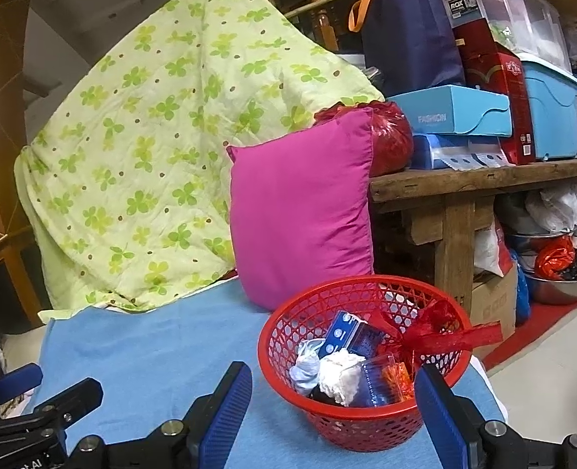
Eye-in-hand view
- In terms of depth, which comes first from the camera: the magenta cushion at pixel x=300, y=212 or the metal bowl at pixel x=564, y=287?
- Looks like the magenta cushion.
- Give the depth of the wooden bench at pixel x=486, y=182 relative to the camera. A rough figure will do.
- Estimated at 0.57 m.
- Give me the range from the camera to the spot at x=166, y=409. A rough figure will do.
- The camera is 0.42 m from the spot at x=166, y=409.
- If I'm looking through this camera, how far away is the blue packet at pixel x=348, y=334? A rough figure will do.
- About 0.38 m from the camera.
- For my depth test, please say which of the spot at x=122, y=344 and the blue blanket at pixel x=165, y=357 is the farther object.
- the spot at x=122, y=344
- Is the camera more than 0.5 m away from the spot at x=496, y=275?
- yes
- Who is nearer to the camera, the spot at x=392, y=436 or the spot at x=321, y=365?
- The spot at x=392, y=436.
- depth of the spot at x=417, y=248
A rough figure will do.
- Depth: 0.69 m.
